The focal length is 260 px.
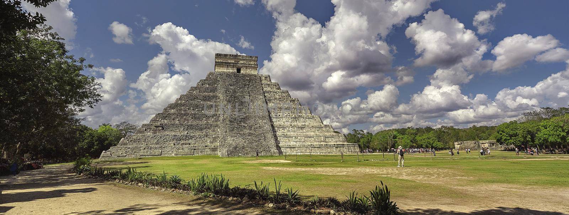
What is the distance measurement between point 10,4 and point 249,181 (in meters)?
6.85

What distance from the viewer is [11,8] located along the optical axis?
493 centimetres

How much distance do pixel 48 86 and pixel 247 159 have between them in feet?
40.5

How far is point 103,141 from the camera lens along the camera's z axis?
118 feet

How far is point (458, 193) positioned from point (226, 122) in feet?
77.0

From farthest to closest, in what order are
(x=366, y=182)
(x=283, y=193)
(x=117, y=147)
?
(x=117, y=147), (x=366, y=182), (x=283, y=193)

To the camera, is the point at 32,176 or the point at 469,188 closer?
the point at 469,188

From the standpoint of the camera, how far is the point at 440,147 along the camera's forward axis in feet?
167

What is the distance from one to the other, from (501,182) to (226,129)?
878 inches

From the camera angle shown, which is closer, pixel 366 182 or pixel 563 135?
pixel 366 182

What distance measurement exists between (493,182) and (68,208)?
1111cm

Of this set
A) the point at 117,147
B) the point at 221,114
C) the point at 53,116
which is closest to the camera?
the point at 53,116

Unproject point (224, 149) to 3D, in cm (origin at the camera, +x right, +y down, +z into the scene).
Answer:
(-547, 388, 2344)

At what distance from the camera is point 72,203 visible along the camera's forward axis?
235 inches

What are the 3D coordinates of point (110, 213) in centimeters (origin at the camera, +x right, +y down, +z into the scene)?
(-342, 207, 501)

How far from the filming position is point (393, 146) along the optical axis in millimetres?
56188

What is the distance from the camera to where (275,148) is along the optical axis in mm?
24297

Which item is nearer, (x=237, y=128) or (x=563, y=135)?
(x=237, y=128)

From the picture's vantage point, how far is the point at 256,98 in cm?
3047

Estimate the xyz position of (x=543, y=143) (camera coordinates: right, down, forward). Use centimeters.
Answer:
(3369, 463, 3325)

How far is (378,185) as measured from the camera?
739 cm

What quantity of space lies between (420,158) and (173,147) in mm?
22477

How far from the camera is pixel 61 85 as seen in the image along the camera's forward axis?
1291 centimetres
